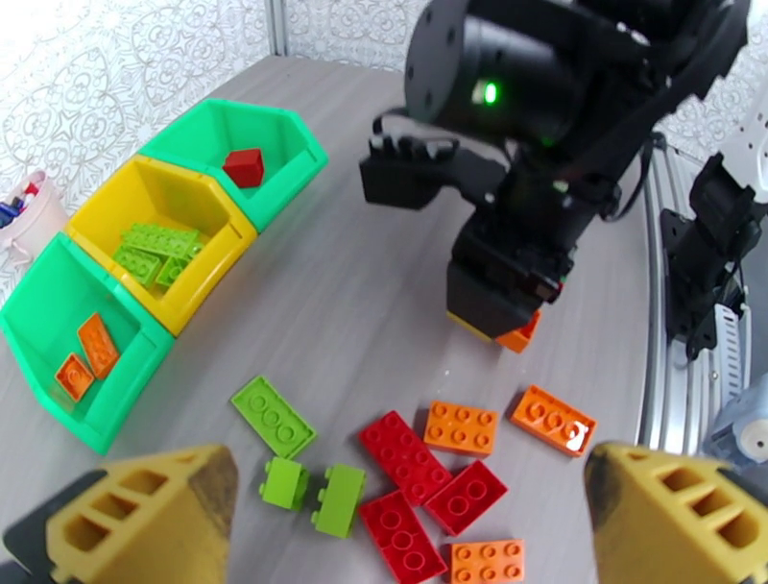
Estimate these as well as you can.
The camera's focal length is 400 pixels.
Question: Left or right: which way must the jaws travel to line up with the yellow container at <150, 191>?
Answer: left

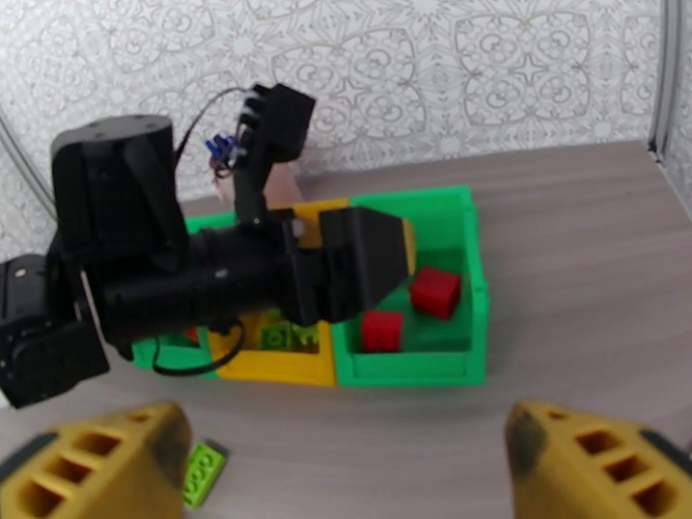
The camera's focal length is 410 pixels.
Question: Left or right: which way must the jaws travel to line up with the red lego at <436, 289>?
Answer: right

